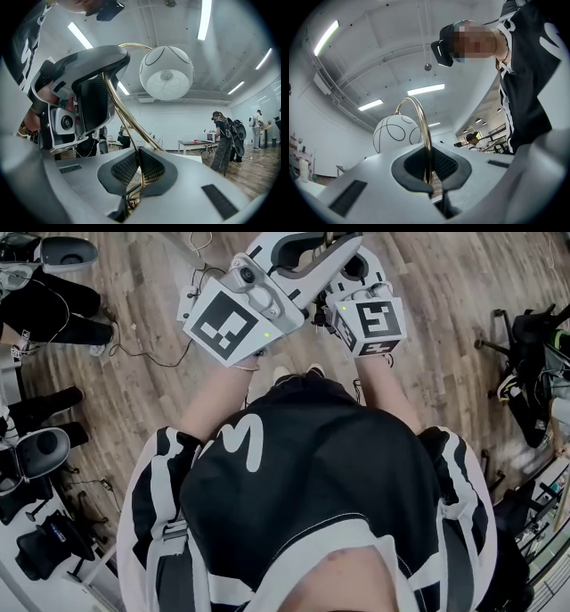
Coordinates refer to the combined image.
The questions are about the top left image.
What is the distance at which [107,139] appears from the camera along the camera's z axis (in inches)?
132.64

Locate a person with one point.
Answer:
[221, 140]

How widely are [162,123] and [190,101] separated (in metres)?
2.040

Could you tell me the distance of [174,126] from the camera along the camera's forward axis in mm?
3415

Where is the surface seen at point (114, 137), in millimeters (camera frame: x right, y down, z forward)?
(-1657, 1524, 3923)

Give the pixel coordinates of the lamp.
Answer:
(166, 72)

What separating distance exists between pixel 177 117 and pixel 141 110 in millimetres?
2187

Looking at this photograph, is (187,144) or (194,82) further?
(194,82)

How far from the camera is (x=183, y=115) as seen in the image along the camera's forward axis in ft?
11.252

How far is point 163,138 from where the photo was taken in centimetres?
339.0

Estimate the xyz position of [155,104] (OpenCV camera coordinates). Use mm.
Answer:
(873, -518, 4021)

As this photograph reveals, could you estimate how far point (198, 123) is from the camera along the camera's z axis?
3.064m

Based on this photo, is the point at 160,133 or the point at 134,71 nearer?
the point at 134,71

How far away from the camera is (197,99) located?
9.661ft

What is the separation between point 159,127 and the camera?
360.8 cm

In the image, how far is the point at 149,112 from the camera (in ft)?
13.031

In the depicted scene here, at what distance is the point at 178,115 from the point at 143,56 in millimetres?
3366

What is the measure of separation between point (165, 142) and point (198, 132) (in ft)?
6.543
